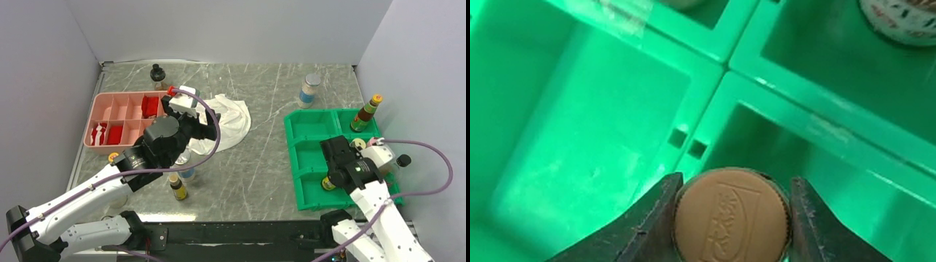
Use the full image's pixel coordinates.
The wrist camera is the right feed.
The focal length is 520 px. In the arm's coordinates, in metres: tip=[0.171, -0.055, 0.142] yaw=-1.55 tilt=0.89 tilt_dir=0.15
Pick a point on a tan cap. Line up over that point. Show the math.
Tan cap: pixel (731, 226)
Where the gripper would land: (735, 191)
Error right in the image ≈ 0.004 m
Error up in the image ≈ -0.006 m
Image right, in the arm's axes = (cos(yaw), sin(yaw)) = (cos(-1.55), sin(-1.55)) = (0.021, -1.000)
Image up, in the arm's axes = (-sin(yaw), cos(yaw)) = (1.000, 0.021)
Move = error right × image right + error up × image up = 0.004 × (0.021, -1.000) + (-0.006) × (1.000, 0.021) = (-0.006, -0.004) m
Target = tip + move = (0.171, -0.055) + (-0.006, -0.004) = (0.165, -0.059) m
Length of the move = √((-0.006)² + (-0.004)²) = 0.007 m
Lined up before moving (within 0.02 m)? 0.007 < 0.02, so yes
